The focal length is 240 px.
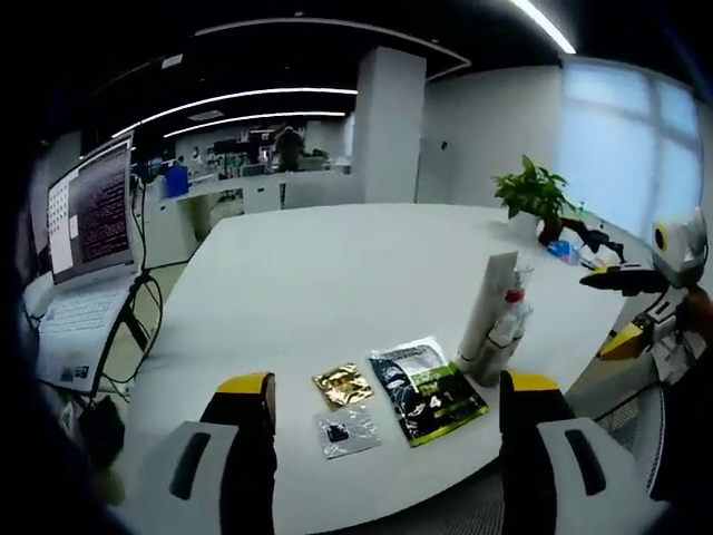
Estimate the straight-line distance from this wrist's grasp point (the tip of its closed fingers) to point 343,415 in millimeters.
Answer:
177

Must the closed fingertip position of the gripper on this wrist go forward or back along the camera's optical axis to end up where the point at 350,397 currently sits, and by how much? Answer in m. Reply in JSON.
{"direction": "forward", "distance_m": 0.147}

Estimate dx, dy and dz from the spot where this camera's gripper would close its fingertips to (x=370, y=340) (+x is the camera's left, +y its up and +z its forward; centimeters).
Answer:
(1.1, -5.6, 24.4)

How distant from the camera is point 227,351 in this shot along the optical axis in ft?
1.001

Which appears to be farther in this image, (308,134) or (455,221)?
(308,134)

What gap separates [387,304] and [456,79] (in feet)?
11.355

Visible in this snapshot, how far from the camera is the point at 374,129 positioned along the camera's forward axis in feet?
7.793

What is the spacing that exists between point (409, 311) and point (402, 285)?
9.1 centimetres

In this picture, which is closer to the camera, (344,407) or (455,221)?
(344,407)

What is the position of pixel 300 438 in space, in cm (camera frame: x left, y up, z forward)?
(9.0, -18.8, 21.0)

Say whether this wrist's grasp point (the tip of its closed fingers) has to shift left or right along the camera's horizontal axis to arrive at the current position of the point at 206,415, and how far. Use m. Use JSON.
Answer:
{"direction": "left", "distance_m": 0.059}

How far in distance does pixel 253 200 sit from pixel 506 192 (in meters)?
2.157

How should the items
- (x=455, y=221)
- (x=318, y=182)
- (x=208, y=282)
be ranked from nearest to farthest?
1. (x=208, y=282)
2. (x=455, y=221)
3. (x=318, y=182)

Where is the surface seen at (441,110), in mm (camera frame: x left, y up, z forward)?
(-891, 2324, 2687)

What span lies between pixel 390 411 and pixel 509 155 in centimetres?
266.1

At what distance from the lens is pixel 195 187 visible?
2.187m

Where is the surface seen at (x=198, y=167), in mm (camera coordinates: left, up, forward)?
(4100, 2415, 3763)

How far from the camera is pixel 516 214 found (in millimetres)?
865

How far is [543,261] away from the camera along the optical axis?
0.726 m

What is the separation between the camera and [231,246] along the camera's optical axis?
25.62 inches

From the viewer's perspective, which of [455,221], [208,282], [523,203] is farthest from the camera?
[455,221]

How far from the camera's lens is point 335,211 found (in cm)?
104.5

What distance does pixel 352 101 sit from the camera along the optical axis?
447.8cm

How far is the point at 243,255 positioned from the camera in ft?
1.969

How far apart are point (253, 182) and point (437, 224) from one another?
6.739 feet

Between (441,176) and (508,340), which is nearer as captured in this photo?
(508,340)

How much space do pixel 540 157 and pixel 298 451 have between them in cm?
260.9
